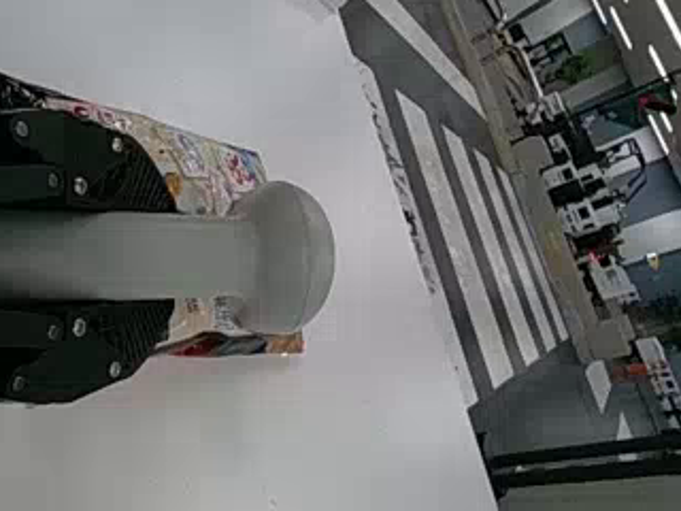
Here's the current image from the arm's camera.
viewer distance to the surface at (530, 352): 409 centimetres.
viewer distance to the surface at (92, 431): 23 centimetres.
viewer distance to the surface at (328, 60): 66 centimetres.
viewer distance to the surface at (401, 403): 49 centimetres.
